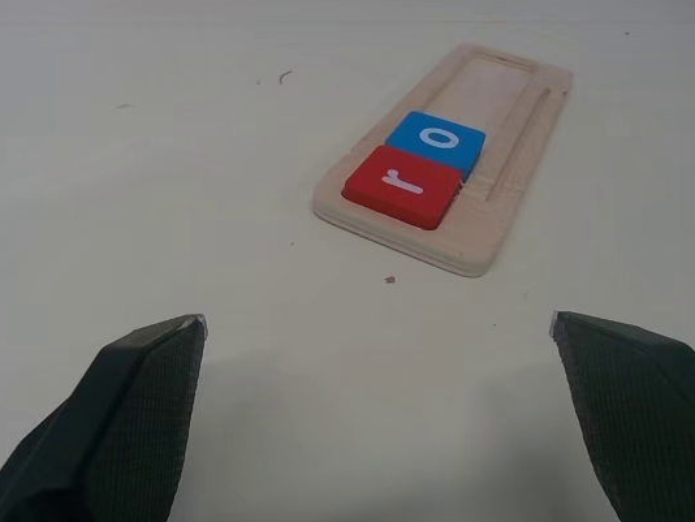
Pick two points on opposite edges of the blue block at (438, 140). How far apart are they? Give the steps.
True size ≈ 3.1 cm
Endpoints: (401, 122), (477, 159)
Size in the image = √((477 - 401)² + (159 - 122)²) = 85 px
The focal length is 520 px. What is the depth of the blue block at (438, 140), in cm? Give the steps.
Depth = focal length · true size / size in the image = 520 · 3.1 / 85 = 19.0 cm
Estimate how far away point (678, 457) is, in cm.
6.6
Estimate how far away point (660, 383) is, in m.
0.070
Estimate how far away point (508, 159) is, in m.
0.198
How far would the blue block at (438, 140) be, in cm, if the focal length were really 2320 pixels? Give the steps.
Depth = focal length · true size / size in the image = 2320 · 3.1 / 85 = 84.6 cm
